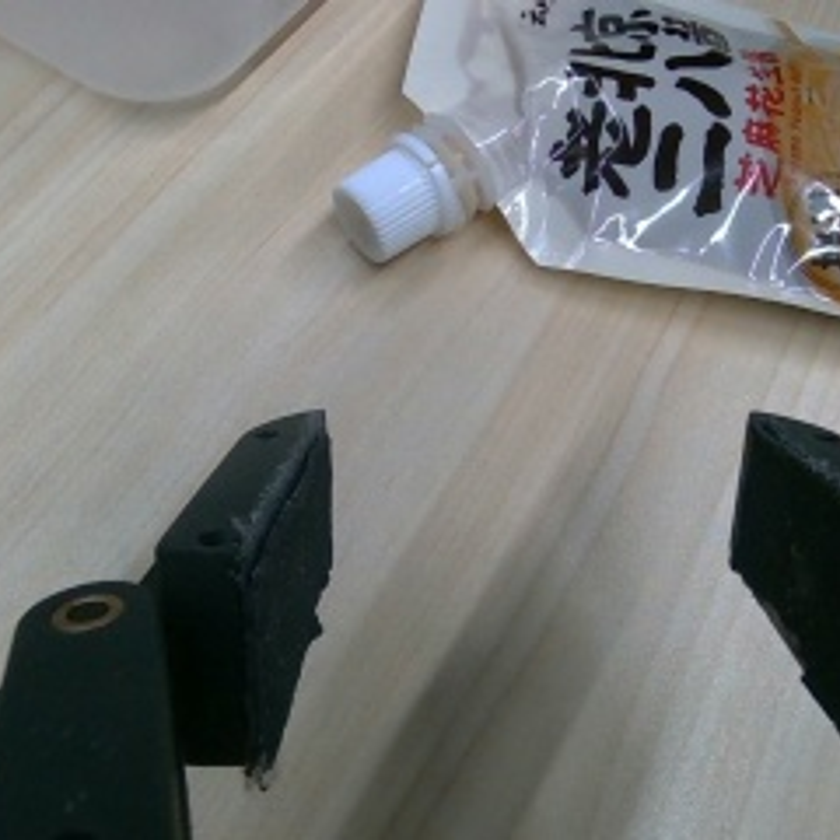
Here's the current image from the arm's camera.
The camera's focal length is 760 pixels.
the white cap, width ~2.3 cm
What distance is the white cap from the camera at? ~14.5 cm
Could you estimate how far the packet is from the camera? ~15.4 cm
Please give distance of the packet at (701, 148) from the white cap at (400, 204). ~6.2 cm
